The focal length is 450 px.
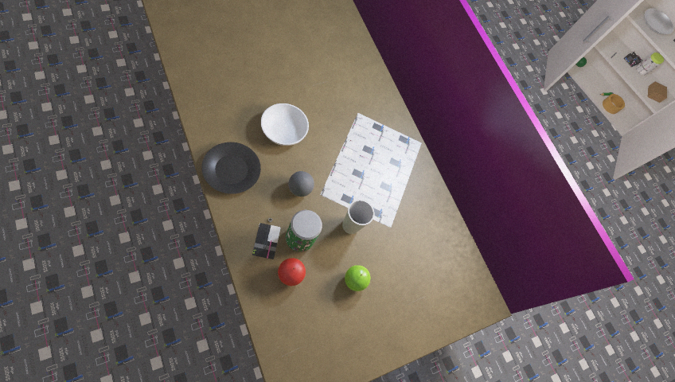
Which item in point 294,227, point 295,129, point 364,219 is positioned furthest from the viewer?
point 295,129

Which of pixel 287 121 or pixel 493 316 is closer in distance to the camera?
pixel 493 316

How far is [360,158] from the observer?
128.9 centimetres

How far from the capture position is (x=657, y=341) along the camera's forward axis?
201.7 cm

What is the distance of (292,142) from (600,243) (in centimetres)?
79.1

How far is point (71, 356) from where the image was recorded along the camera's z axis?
149.7cm

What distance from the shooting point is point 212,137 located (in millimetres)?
1213

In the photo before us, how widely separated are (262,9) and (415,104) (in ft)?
1.924

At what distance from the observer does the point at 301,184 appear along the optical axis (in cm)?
114.7

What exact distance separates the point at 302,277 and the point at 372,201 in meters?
0.306

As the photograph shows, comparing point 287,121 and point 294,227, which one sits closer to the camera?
point 294,227

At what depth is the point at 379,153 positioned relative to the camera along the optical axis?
1310 mm

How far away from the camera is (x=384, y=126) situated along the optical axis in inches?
53.21

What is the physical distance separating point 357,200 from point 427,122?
53.3 centimetres

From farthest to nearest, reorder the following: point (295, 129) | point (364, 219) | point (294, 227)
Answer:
1. point (295, 129)
2. point (364, 219)
3. point (294, 227)

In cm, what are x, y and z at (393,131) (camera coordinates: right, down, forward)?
(16.7, -17.6, 135.2)

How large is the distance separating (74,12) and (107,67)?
32.9 cm

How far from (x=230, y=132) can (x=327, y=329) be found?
0.576 metres

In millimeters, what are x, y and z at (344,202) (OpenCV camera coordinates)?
(18, 31, 1223)

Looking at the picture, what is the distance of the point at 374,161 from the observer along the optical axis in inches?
51.01

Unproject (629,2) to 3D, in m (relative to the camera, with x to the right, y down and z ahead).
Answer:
(1.267, -0.818, 1.975)

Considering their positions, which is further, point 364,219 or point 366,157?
point 366,157

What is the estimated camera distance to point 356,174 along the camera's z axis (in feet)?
4.152
